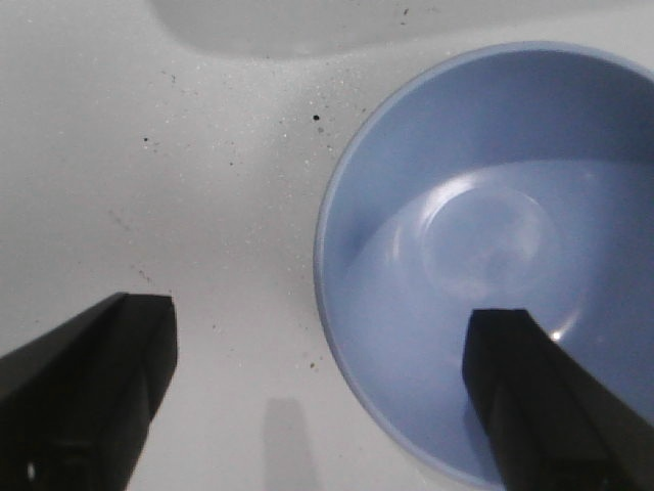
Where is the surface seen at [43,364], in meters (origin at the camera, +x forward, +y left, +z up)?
(0.078, 0.044, -0.022)

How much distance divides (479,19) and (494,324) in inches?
6.00

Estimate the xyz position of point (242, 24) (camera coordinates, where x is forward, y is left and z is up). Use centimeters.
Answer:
(21.6, 3.7, 8.5)

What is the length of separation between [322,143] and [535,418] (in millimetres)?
153

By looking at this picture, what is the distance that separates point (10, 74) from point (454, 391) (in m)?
0.228

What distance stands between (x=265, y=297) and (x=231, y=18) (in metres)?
0.120

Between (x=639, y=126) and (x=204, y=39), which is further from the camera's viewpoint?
(x=204, y=39)

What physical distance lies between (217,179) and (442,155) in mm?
95

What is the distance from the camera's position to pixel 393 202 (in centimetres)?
19.9

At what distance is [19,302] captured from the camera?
0.220m

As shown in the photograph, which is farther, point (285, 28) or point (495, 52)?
point (285, 28)

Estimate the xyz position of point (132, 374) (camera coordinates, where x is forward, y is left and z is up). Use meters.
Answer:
(0.083, 0.032, -0.025)

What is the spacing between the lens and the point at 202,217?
0.705 ft

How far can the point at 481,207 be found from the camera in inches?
8.09

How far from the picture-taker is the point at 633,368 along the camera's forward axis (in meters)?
0.174

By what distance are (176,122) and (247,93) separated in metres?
0.033

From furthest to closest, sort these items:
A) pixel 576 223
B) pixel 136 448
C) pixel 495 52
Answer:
pixel 576 223 → pixel 495 52 → pixel 136 448

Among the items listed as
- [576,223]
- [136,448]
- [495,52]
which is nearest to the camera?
[136,448]

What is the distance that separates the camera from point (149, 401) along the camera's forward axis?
0.300 feet

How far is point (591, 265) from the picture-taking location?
0.649 feet

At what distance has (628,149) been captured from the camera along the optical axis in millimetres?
175

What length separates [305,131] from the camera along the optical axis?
0.698 feet

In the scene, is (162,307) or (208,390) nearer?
(162,307)
